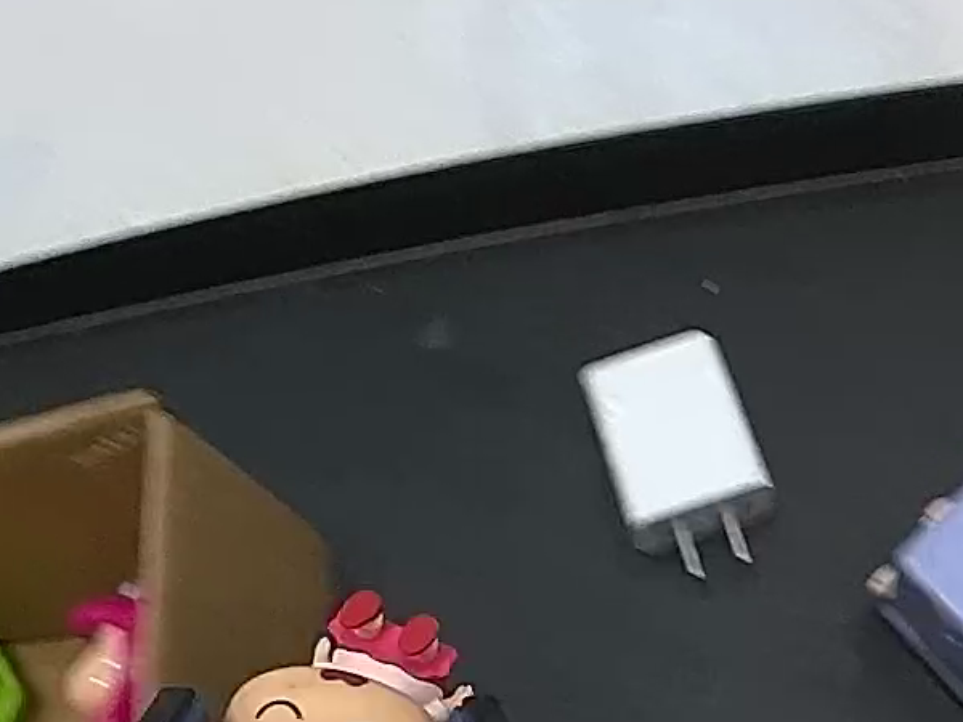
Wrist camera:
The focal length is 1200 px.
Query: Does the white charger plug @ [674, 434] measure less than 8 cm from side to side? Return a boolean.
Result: true
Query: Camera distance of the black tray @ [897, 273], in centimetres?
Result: 30.9 cm
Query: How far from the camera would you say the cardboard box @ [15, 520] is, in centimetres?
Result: 28.2 cm
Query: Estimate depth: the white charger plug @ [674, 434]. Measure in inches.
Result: 11.5 in
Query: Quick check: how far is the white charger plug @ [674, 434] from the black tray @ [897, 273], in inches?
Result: 3.5 in
